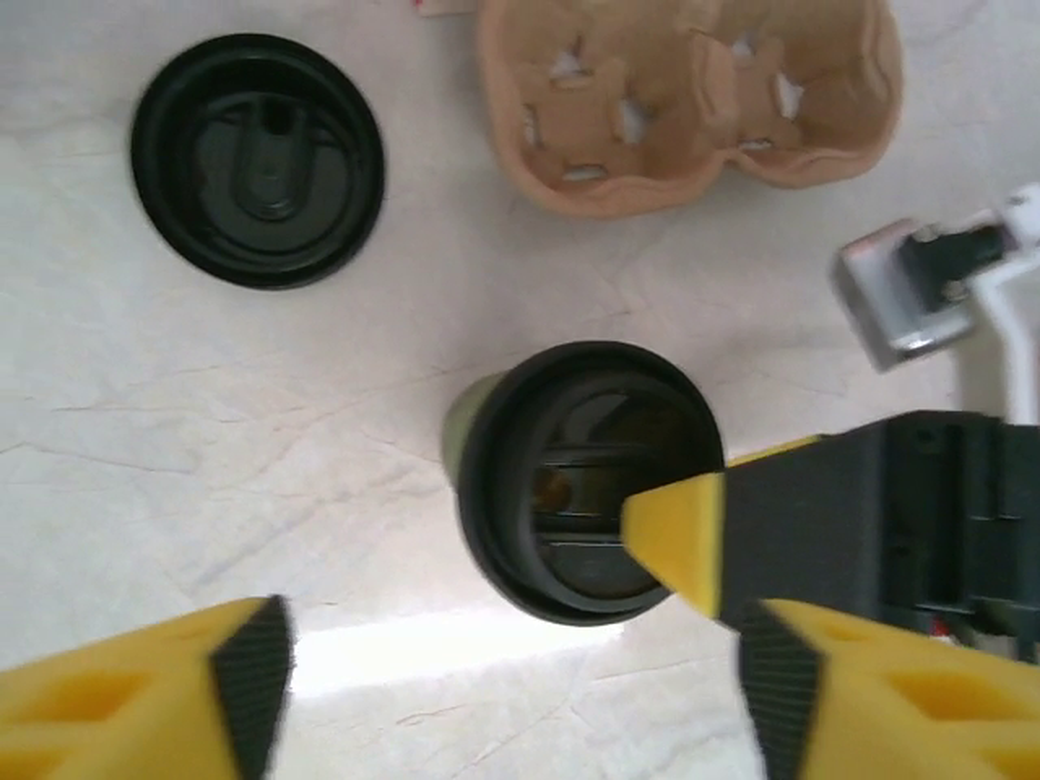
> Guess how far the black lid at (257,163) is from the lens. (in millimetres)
245 millimetres
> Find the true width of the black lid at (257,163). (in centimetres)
9 centimetres
